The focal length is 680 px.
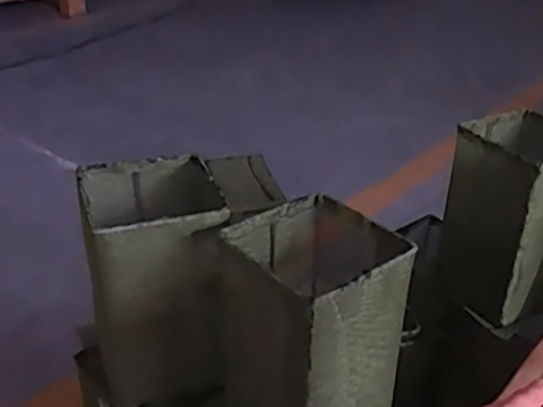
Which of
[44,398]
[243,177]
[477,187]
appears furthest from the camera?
[243,177]

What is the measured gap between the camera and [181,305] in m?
0.77

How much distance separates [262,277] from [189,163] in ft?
0.76

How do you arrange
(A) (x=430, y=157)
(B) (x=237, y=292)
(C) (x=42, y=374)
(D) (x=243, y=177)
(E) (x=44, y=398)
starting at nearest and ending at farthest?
1. (B) (x=237, y=292)
2. (E) (x=44, y=398)
3. (C) (x=42, y=374)
4. (D) (x=243, y=177)
5. (A) (x=430, y=157)

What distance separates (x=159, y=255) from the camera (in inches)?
28.35

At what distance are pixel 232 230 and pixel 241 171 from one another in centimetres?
92.7

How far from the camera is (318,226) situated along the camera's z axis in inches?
28.79

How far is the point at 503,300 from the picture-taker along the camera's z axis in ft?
2.94

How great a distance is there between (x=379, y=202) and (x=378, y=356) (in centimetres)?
114.8

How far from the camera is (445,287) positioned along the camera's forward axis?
3.343ft

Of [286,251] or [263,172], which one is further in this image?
[263,172]

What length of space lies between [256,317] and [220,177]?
91.2 cm

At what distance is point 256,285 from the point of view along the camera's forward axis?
644 millimetres

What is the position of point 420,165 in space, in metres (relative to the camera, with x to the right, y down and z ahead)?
(0.402, -0.103, 1.816)

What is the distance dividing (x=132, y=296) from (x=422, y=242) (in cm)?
58.0

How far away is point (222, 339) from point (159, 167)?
0.22 metres

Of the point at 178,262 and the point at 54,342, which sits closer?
the point at 178,262

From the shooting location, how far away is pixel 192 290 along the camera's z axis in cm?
75.1

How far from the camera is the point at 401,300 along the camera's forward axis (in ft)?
2.16

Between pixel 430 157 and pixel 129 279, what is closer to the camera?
pixel 129 279

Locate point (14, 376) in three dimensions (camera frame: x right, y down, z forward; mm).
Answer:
(-480, 324, 1274)

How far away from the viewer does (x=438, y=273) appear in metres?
1.02

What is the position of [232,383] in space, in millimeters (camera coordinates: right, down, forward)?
(-44, 205, 769)
